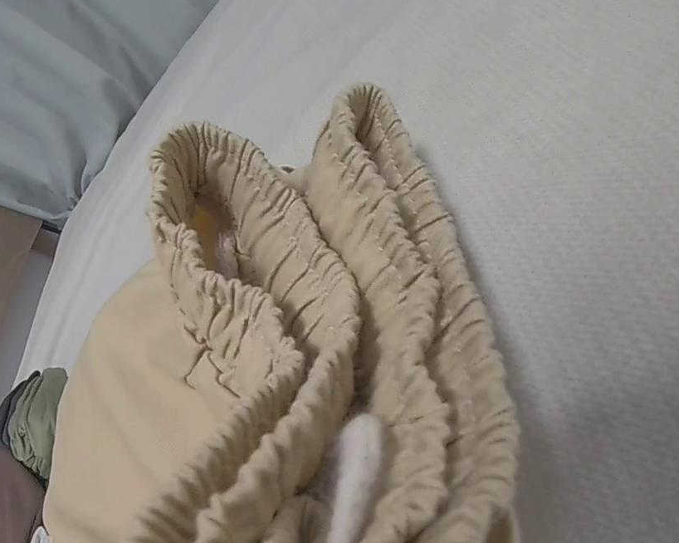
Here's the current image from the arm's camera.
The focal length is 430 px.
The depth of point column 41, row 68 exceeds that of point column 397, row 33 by 76.7cm.
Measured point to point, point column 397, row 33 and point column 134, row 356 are 17.6cm apart.
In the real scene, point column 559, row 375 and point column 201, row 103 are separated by 44.6cm, point to point.
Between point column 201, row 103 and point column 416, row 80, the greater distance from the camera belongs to point column 201, row 103.
